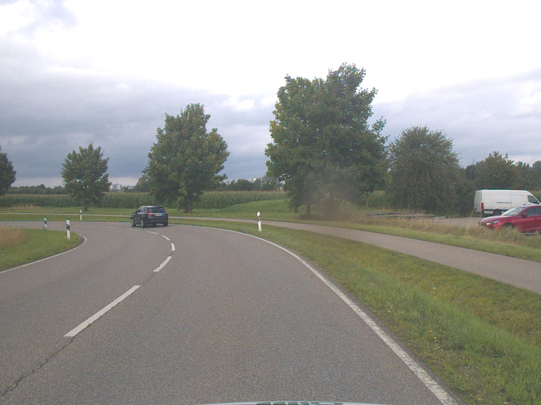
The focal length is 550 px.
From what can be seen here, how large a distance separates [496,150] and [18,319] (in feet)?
196

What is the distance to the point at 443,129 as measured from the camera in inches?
2075

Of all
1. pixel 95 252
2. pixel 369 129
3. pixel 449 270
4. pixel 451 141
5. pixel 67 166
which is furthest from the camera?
pixel 67 166

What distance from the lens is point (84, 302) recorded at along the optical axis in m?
8.38

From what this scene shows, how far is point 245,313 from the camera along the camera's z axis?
748cm

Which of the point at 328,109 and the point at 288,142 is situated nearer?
the point at 328,109

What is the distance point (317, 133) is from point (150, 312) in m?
33.1

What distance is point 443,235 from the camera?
877 inches

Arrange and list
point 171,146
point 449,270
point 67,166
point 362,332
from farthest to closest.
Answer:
1. point 67,166
2. point 171,146
3. point 449,270
4. point 362,332

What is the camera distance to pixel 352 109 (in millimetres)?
42457

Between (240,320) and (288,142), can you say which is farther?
(288,142)

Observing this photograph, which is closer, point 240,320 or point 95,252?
point 240,320

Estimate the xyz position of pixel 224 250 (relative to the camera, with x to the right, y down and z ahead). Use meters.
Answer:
(-1.49, 1.47, 17.54)

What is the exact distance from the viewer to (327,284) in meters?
10.00

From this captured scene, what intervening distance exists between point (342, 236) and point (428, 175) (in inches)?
1085

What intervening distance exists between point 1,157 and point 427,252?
72705 millimetres

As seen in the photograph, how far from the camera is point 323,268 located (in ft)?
40.5

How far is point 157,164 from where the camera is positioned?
56754 millimetres

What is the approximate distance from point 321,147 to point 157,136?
80.3ft

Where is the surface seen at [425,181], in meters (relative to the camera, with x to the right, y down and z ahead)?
(14.14, -1.85, 49.71)

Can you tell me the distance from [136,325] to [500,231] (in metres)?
21.1

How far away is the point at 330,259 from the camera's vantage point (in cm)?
1311

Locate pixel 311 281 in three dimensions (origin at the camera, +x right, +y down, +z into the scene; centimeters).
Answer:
(79, 145, 1040)
